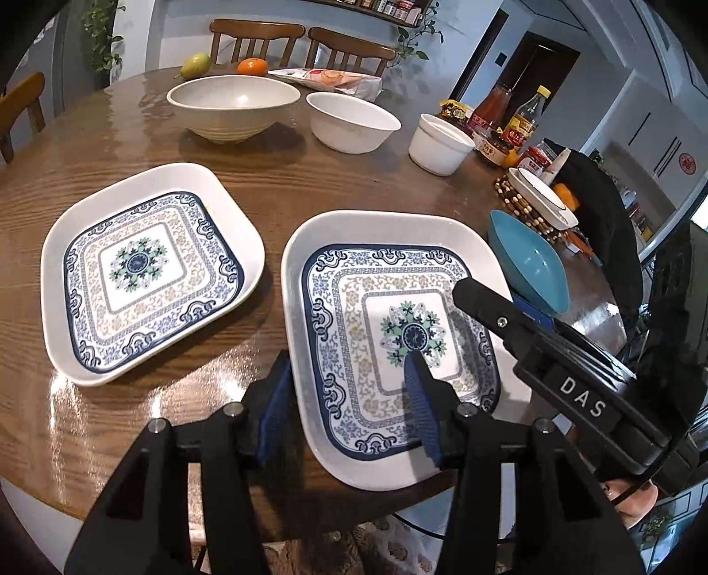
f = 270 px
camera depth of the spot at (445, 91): 1304 mm
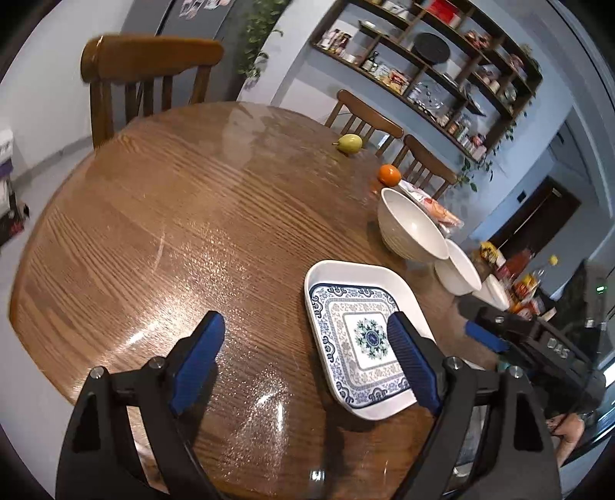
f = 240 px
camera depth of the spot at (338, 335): 188 mm
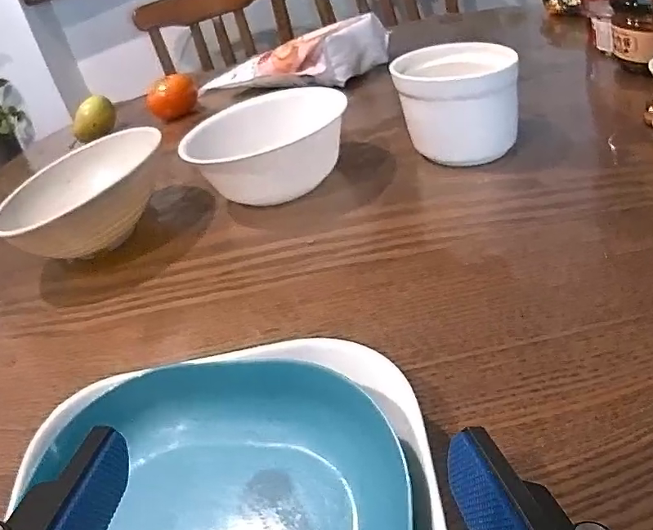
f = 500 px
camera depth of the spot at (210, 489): 147 mm
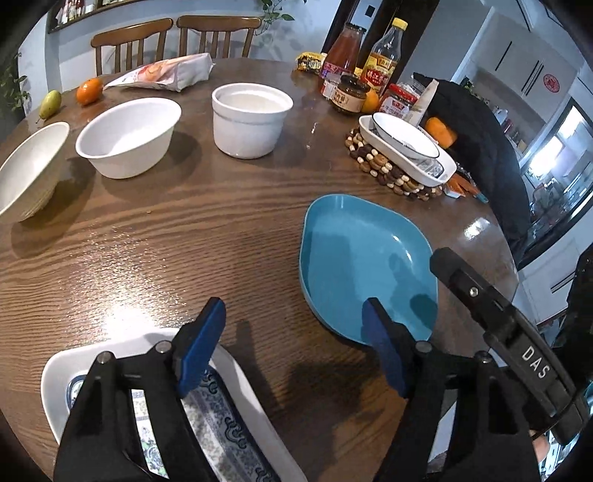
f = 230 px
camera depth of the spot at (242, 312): 144 mm
